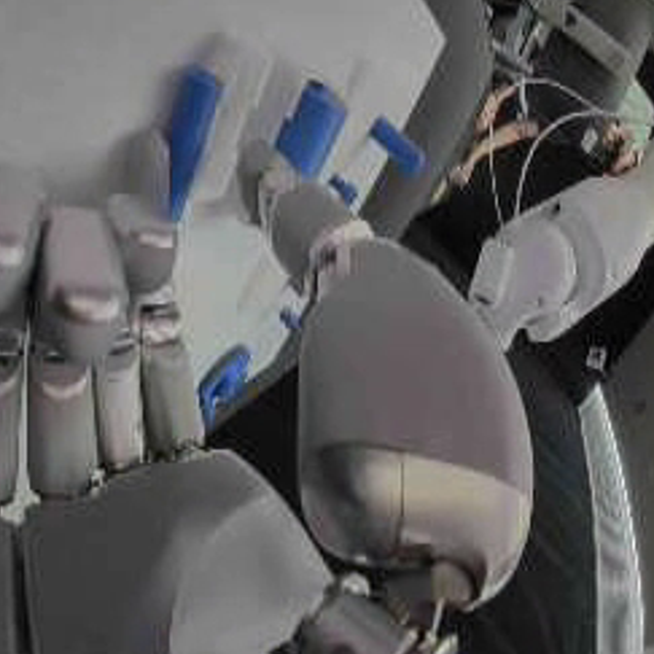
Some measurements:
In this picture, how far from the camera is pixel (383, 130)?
Estimated at 9.7 in.
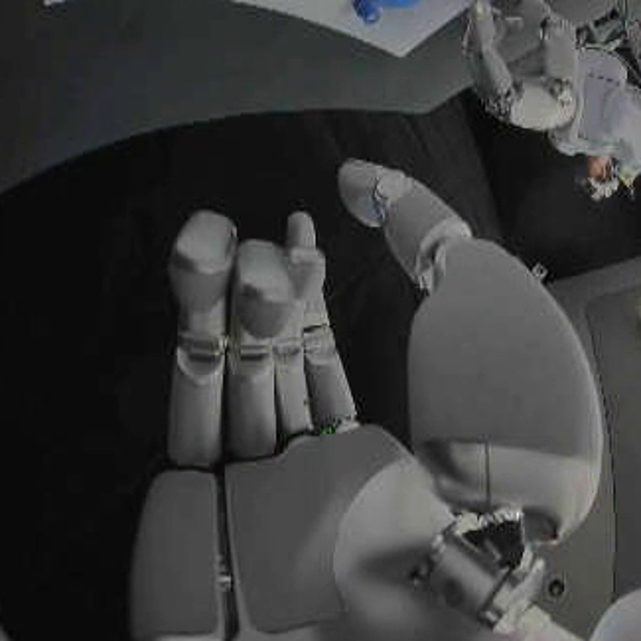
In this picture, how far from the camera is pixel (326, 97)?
Estimated at 13.9 in.
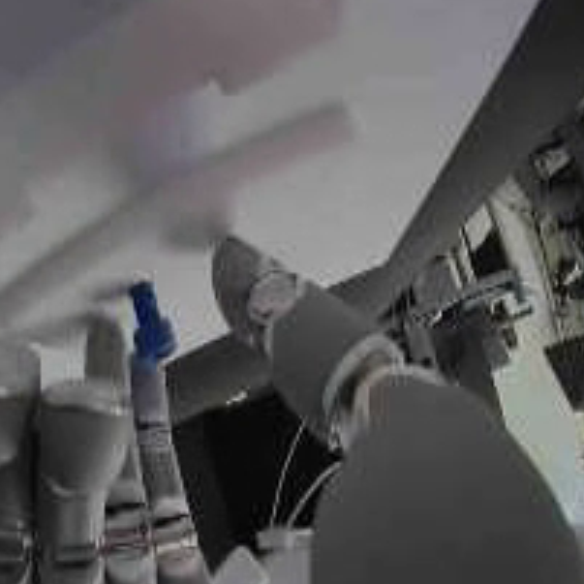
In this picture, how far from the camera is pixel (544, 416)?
Estimated at 102.4 in.
